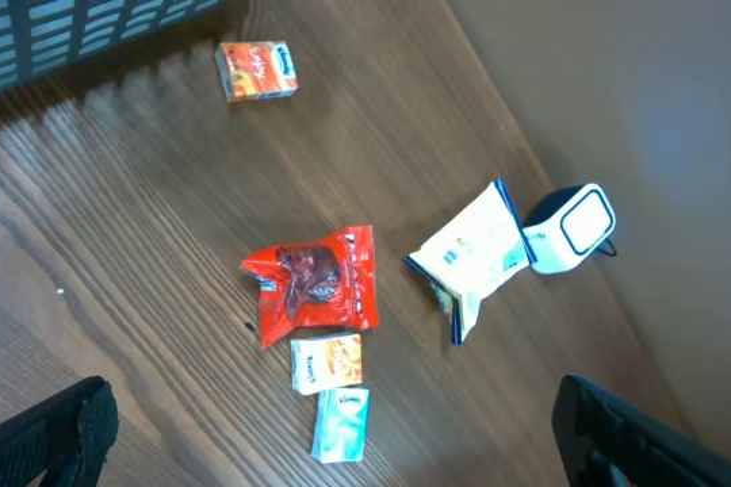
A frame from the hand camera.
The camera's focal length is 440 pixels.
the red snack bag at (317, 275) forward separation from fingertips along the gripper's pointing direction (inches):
11.8
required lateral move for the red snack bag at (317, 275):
left
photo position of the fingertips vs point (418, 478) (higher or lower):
higher
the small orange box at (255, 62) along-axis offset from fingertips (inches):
15.8
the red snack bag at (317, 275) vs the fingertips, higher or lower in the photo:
higher
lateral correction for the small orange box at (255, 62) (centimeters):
8.0 to the left
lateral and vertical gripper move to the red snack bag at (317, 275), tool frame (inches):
0.7 to the left; 5.6 down
